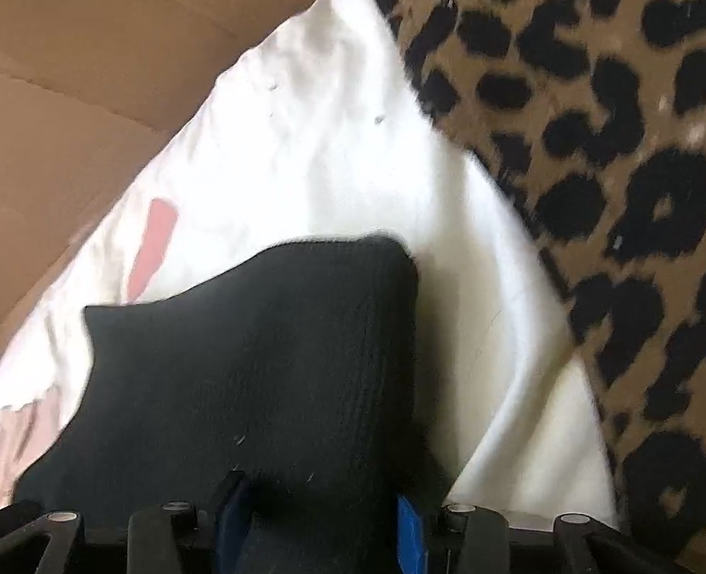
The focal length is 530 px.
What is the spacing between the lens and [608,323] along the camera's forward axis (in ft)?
0.38

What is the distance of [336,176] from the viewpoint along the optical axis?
23.7 cm

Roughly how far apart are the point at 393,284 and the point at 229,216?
17.1 cm

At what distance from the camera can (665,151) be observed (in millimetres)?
99

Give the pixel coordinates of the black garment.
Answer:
(259, 362)

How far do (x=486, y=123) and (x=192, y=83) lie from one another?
0.34 m

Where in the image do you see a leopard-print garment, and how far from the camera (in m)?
(684, 165), 0.096 m

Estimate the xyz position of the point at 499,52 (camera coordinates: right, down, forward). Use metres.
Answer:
(0.036, -0.059, 0.117)

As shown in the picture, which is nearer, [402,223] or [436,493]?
[436,493]

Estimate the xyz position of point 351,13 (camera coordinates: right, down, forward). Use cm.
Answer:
(0.1, -16.4, 28.1)

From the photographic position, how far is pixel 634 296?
11.0 cm

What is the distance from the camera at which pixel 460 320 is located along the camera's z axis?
0.17 metres

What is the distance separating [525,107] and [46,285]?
2.069ft

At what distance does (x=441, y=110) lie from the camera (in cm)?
13.4

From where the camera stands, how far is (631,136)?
0.338ft

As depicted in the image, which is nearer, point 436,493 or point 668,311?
point 668,311

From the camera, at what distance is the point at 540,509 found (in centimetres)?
12.8

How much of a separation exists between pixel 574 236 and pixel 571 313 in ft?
0.07

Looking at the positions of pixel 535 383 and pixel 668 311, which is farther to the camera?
pixel 535 383
